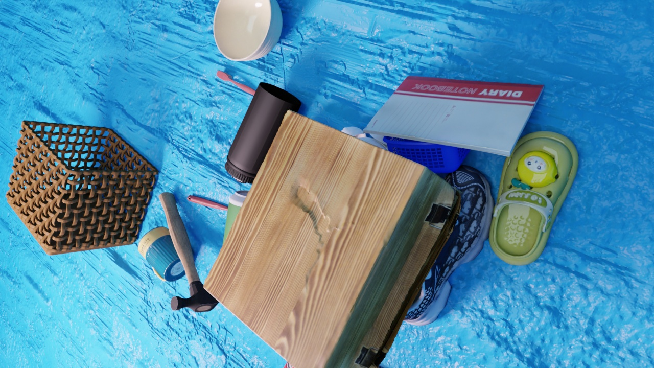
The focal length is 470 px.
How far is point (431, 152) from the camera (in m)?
0.67
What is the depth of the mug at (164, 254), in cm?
108.0
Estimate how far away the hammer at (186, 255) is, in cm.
102.6
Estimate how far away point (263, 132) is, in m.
0.85
